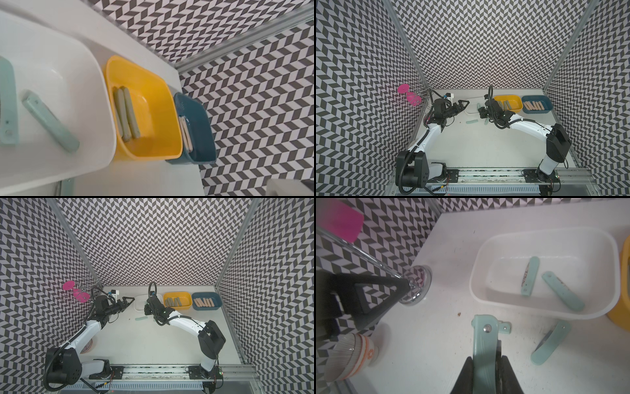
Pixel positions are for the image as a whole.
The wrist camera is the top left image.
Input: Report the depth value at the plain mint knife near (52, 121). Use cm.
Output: 35.2 cm
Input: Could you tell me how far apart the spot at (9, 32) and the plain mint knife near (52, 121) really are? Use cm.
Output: 12.4 cm
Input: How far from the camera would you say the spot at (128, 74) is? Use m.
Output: 0.518 m
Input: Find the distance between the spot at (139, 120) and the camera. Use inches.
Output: 23.2 in
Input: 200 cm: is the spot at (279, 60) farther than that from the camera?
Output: No
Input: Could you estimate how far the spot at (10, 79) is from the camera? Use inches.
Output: 12.3 in
